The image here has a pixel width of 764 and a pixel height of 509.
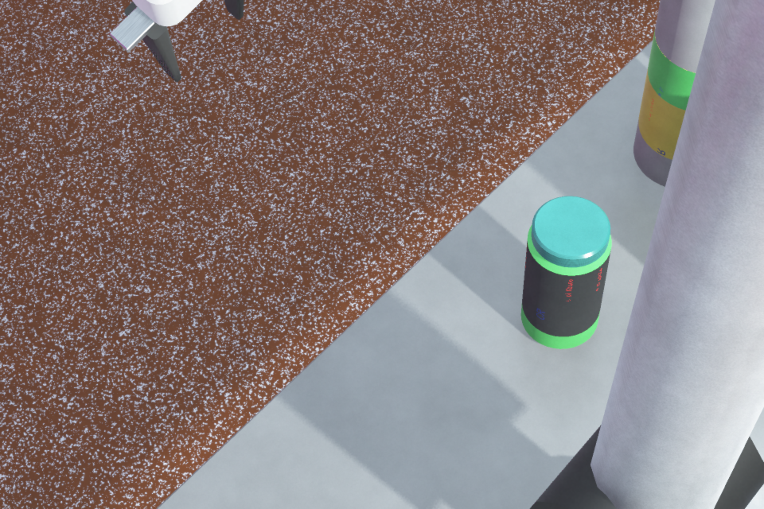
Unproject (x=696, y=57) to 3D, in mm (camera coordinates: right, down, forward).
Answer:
(253, -158, 1060)

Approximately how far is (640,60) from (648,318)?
0.69 metres

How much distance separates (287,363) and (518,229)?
106.8 cm

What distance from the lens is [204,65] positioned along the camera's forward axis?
257.9cm

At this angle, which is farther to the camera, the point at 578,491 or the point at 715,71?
the point at 578,491

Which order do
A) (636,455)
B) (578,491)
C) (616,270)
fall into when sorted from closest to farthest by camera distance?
1. (636,455)
2. (578,491)
3. (616,270)

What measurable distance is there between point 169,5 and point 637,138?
0.60 m

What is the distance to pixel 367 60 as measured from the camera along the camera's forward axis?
256.9 centimetres

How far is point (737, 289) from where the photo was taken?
57.8 cm

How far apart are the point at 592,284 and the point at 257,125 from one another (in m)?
1.53

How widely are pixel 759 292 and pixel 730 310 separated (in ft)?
0.06

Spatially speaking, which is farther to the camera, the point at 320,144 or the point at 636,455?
the point at 320,144

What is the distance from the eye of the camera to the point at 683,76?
108.4 centimetres

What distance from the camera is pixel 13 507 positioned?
206.9 centimetres

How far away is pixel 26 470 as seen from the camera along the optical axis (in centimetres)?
210.4

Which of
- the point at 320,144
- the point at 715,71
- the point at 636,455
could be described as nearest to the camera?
the point at 715,71

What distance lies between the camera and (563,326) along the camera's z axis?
1075 millimetres

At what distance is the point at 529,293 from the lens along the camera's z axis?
1.07 metres

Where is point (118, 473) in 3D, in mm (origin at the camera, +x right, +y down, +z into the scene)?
(-418, 348, 2094)

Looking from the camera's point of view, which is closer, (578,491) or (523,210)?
(578,491)

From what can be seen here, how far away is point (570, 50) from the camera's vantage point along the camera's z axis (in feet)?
8.40

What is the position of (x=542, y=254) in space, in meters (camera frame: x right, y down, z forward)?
(0.123, 0.000, 1.013)

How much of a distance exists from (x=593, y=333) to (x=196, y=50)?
5.428 ft
